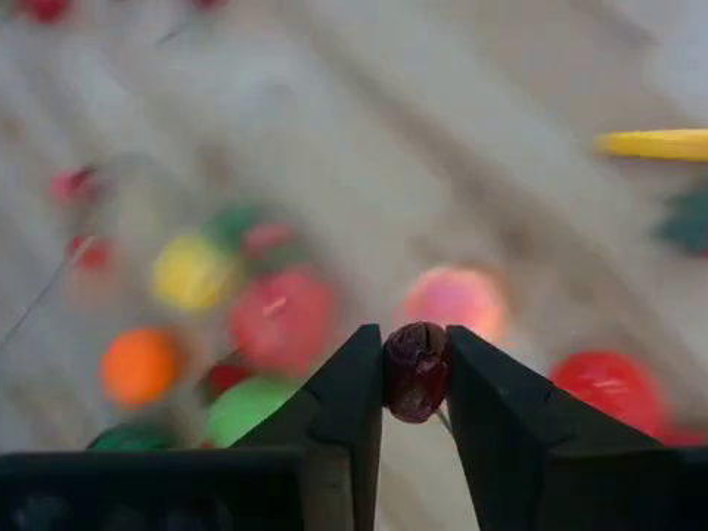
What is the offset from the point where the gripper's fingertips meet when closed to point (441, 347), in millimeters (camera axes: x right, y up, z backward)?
(2, 2, 12)

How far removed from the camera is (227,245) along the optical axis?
296mm

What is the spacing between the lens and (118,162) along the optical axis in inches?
14.61

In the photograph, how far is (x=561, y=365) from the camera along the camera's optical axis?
8.98 inches

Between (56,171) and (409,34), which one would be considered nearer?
(409,34)

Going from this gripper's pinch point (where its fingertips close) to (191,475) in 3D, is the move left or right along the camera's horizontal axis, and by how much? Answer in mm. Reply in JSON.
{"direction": "left", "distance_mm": 27}

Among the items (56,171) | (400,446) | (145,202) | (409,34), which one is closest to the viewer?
(409,34)

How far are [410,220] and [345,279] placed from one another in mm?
55

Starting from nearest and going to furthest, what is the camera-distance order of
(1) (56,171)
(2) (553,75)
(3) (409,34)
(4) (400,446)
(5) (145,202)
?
1. (2) (553,75)
2. (3) (409,34)
3. (4) (400,446)
4. (5) (145,202)
5. (1) (56,171)

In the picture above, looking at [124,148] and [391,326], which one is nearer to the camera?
[391,326]

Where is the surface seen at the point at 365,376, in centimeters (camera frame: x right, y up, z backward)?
(0.2, -1.8, -7.8)

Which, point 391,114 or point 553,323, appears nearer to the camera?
point 553,323

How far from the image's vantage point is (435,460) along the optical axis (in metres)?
0.285

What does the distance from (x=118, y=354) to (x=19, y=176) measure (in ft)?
0.666

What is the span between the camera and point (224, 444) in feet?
0.953

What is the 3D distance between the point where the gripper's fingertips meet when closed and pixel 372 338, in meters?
0.017

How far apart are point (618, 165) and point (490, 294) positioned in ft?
0.293

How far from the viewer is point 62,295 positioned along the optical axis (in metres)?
0.411

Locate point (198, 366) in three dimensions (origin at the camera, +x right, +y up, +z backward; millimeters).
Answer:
(-112, -73, -355)

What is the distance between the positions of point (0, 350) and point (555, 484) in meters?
0.527

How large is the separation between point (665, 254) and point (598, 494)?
0.216 m

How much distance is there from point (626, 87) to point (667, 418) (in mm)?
164

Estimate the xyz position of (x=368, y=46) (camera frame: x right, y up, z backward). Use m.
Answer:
(0.008, 0.127, -0.279)

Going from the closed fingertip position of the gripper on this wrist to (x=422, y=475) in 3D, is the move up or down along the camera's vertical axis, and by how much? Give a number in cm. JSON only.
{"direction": "down", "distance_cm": 10.9}

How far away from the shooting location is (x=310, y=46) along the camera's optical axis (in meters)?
0.295

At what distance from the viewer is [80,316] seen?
1.327 feet

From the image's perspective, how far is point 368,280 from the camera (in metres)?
0.293
